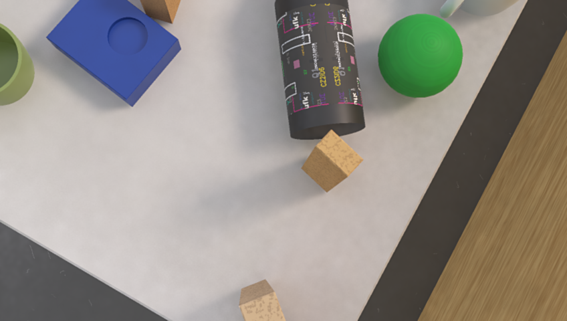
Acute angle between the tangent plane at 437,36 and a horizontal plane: 11 degrees
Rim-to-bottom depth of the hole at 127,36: 0.5 cm
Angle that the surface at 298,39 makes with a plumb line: 55 degrees
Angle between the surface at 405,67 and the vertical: 41 degrees
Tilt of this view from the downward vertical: 9 degrees
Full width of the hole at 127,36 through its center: 3.2 cm
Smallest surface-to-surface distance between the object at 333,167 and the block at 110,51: 14.1 cm
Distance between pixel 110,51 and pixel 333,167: 20.7 cm
